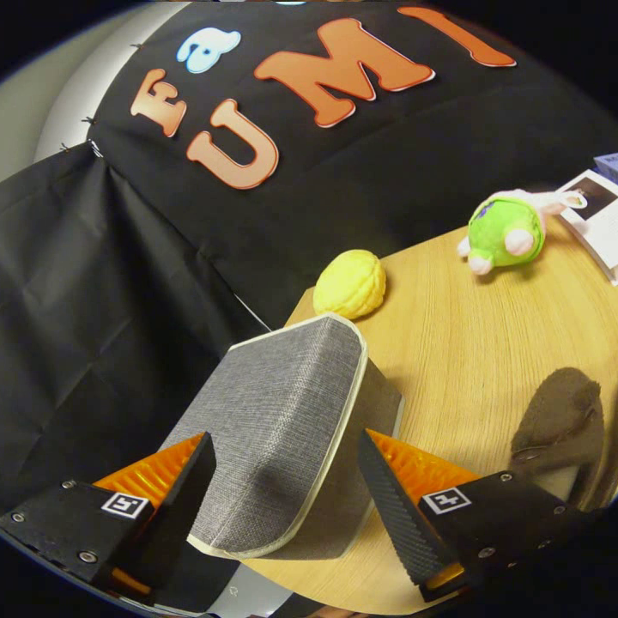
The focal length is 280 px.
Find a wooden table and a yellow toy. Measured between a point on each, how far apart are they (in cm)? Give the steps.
Wooden table: pixel (468, 342), depth ≈ 31.3 cm
Yellow toy: pixel (349, 283), depth ≈ 49.9 cm
Difference across the image ≈ 16.5 cm
Depth difference = 49.9 - 31.3 = 18.6 cm
Straight-line distance = √(difference across the image² + depth difference²) = √(16.5² + 18.6²) = 24.9 cm
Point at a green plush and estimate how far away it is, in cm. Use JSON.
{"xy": [505, 232], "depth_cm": 26.3}
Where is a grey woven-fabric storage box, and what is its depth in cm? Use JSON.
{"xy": [279, 421], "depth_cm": 18.3}
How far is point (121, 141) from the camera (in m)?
0.805
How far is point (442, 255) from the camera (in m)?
0.495
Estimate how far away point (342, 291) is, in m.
0.503
